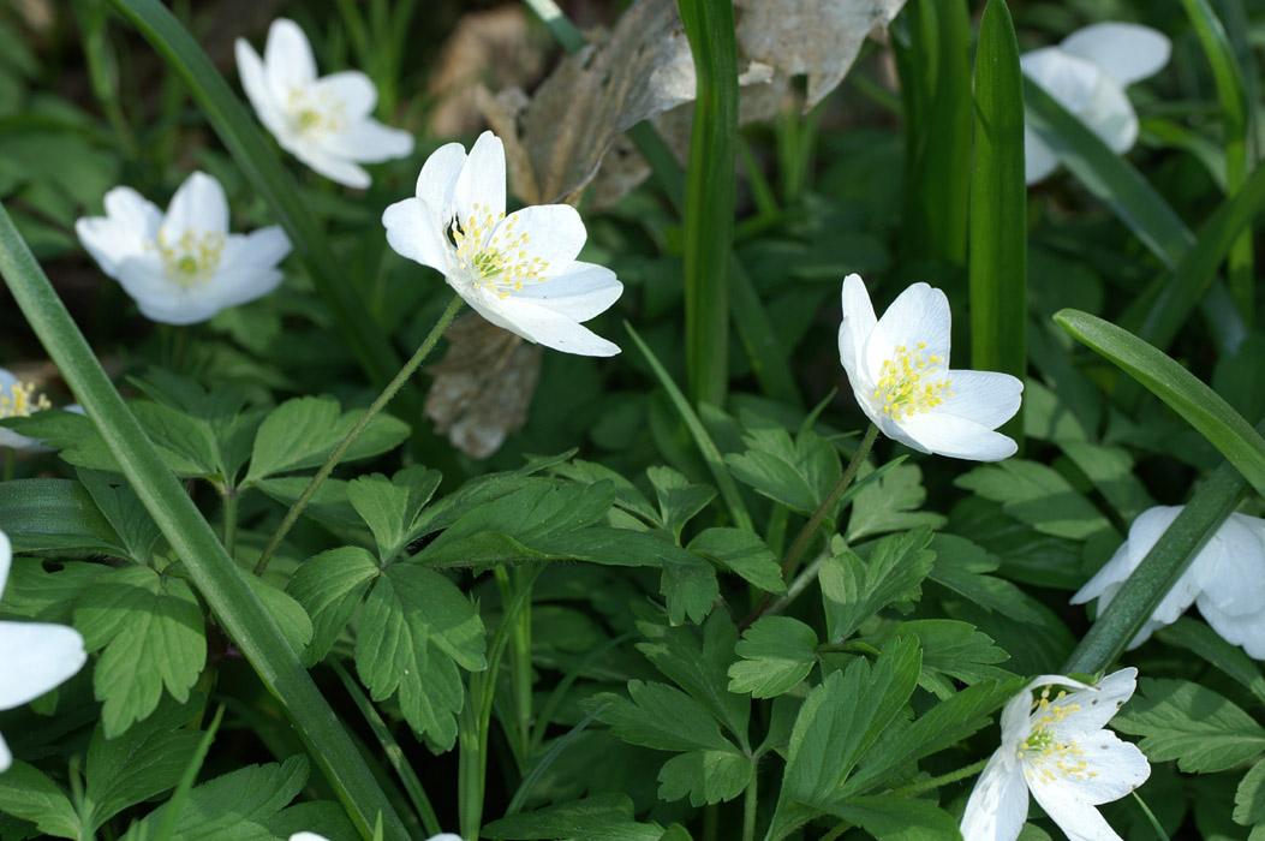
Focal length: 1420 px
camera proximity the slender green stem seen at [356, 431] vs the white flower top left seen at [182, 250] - The slender green stem.
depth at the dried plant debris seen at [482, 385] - 24.7 cm.
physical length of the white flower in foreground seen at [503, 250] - 3.5 cm.
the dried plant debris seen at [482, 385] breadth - 2.3 cm.
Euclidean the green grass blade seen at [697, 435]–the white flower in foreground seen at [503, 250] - 4.3 cm.
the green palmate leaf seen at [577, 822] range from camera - 17.1 cm.
